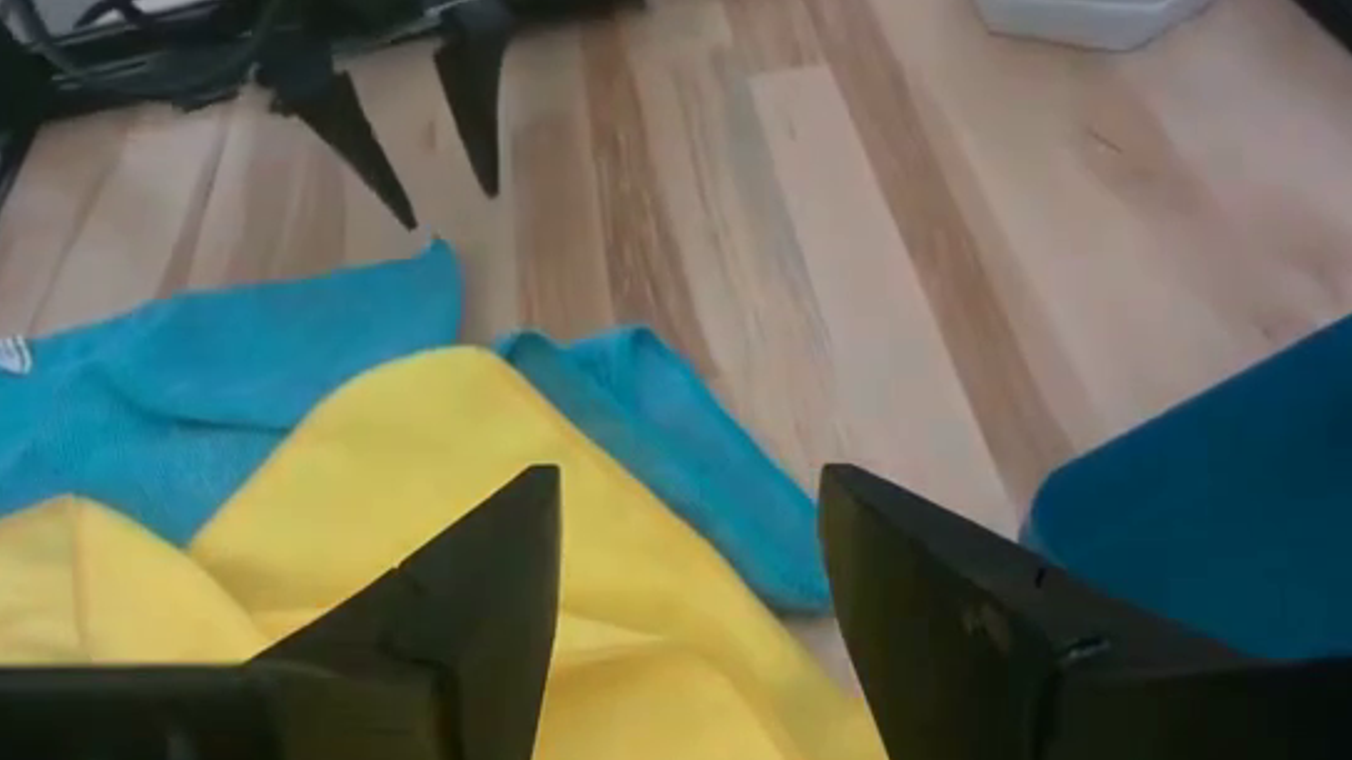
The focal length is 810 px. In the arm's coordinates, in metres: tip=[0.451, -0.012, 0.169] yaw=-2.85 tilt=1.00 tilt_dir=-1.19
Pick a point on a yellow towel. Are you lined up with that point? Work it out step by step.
Yellow towel: at (695, 708)
Going straight down, the gripper lands at: (728, 739)
Offset right in the picture ~ -0.010 m
Offset up in the picture ~ 0.009 m
Picture right, in the arm's axes = (cos(yaw), sin(yaw)) = (cos(-2.85), sin(-2.85)) = (-0.958, -0.287)
Picture up, in the arm's axes = (-sin(yaw), cos(yaw)) = (0.287, -0.958)
Move = offset right * picture right + offset up * picture up = -0.010 * (-0.958, -0.287) + 0.009 * (0.287, -0.958) = (0.012, -0.006) m
Target = tip + move = (0.451, -0.012) + (0.012, -0.006) = (0.463, -0.018) m
Length of the move = sqrt(0.012**2 + (-0.006)**2) = 0.013 m
Lined up (within 0.02 m)? 0.013 < 0.02, so yes
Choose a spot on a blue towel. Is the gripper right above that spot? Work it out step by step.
Blue towel: at (158, 399)
Going straight down, the gripper lands at: (728, 739)
Offset right in the picture ~ -0.243 m
Offset up in the picture ~ 0.148 m
Picture right, in the arm's axes = (cos(yaw), sin(yaw)) = (cos(-2.85), sin(-2.85)) = (-0.958, -0.287)
Picture up, in the arm's axes = (-sin(yaw), cos(yaw)) = (0.287, -0.958)
Move = offset right * picture right + offset up * picture up = -0.243 * (-0.958, -0.287) + 0.148 * (0.287, -0.958) = (0.275, -0.072) m
Target = tip + move = (0.451, -0.012) + (0.275, -0.072) = (0.726, -0.084) m
Length of the move = sqrt(0.275**2 + (-0.072)**2) = 0.284 m
Lined up (within 0.02 m)? 0.284 >= 0.02, so no
